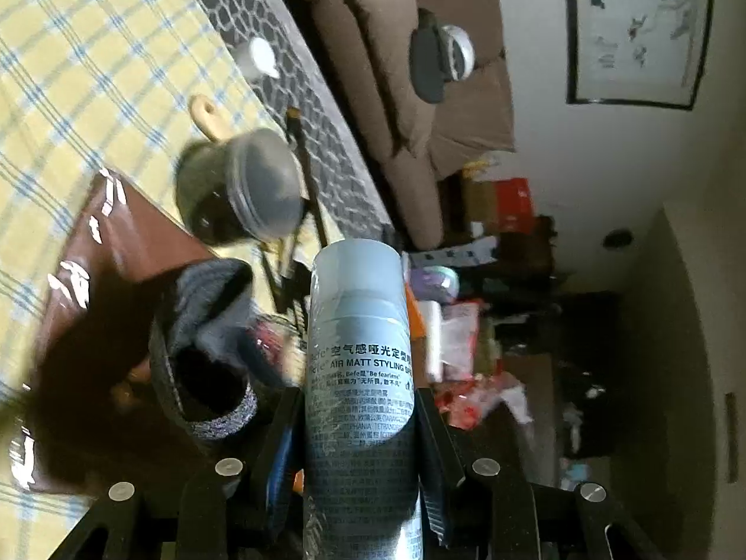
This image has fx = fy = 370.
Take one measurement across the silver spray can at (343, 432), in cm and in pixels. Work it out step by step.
Real size ≈ 3.1 cm
Endpoints: (306, 433), (412, 431)
Size in the image = √((412 - 306)² + (433 - 431)²) = 106 px
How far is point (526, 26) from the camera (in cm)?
121.8
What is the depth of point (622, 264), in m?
3.05
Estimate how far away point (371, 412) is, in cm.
9.9
